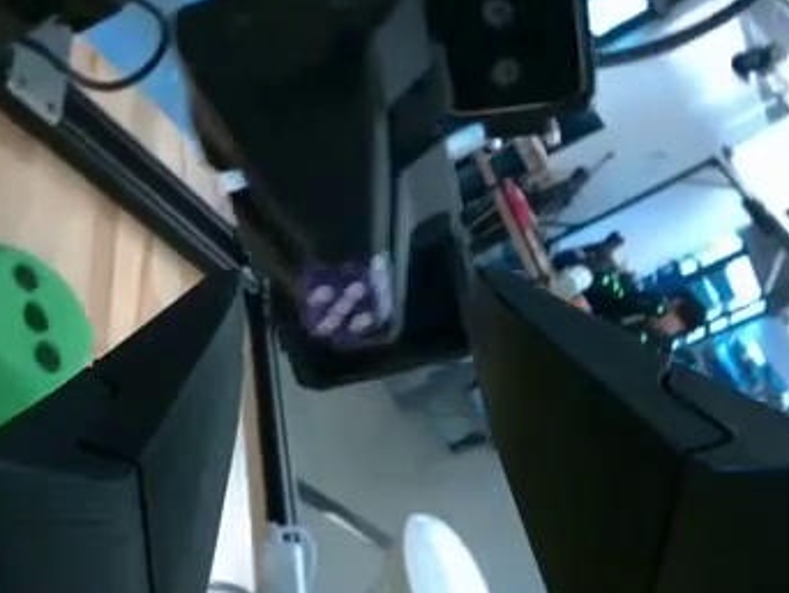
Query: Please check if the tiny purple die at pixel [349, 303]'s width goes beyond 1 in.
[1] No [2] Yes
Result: [1]
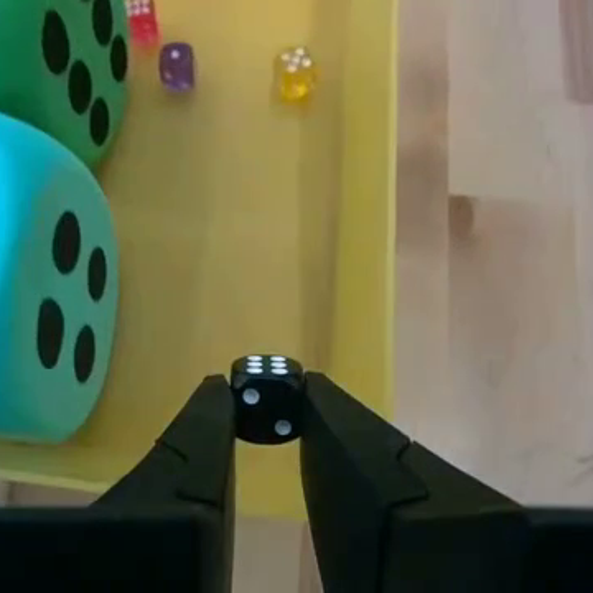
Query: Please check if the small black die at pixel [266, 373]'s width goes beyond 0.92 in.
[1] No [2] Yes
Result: [1]
